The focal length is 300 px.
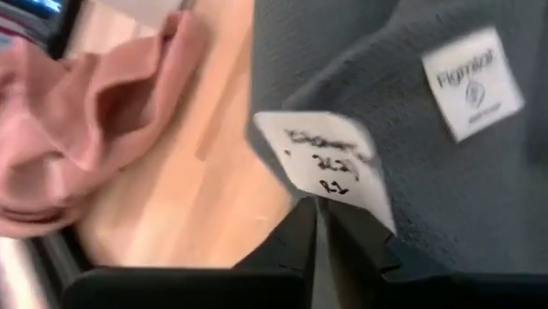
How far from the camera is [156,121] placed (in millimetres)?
264

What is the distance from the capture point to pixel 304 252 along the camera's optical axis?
0.065 m

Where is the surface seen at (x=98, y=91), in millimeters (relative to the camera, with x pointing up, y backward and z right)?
(54, -259, -150)

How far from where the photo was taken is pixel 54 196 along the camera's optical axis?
28.7 cm

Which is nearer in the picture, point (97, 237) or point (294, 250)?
point (294, 250)

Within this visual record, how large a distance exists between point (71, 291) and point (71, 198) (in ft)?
1.013

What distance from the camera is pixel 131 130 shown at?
0.266m

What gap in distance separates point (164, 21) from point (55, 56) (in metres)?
0.241

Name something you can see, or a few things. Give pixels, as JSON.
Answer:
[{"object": "white handwritten label", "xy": [328, 162]}]

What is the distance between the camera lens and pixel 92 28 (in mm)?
368

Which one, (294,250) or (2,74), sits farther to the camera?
(2,74)

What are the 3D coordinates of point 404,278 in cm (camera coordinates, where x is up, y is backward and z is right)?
(-2.2, -5.1, 2.3)

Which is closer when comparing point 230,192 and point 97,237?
point 230,192

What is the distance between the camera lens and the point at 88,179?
280 millimetres

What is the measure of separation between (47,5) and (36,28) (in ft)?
0.107

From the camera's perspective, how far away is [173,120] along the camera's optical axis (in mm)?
272

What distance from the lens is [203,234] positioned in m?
0.257

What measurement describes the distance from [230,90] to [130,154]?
106 millimetres
